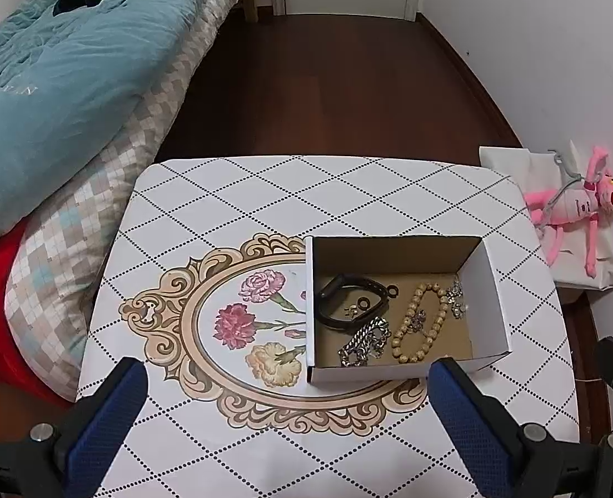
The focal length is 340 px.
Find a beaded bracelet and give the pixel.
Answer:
(418, 322)

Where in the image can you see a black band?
[347, 299]

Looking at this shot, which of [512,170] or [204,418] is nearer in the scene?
[204,418]

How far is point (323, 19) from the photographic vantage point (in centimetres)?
177.8

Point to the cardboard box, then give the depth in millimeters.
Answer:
[488,305], 288 millimeters

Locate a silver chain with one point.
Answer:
(362, 343)

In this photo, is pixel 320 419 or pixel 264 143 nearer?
pixel 320 419

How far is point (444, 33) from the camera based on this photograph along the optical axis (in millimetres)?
1522

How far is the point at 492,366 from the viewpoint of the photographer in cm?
30.5

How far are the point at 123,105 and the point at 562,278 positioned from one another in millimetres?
942

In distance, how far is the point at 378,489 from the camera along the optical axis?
0.25m

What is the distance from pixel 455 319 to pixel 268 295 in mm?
200

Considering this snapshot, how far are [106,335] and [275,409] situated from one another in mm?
199

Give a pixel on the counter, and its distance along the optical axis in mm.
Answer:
(282,493), 244 mm

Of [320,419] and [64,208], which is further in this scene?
[64,208]

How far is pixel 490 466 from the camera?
0.214ft

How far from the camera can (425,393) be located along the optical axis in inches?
11.57

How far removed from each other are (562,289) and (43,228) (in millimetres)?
1035

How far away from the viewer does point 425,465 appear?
0.26m

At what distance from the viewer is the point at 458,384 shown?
0.09 metres

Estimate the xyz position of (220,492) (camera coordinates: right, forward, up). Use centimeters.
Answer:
(-7.4, 24.2, -21.8)

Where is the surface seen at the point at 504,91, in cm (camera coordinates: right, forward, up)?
(79.6, 108.7, 62.6)
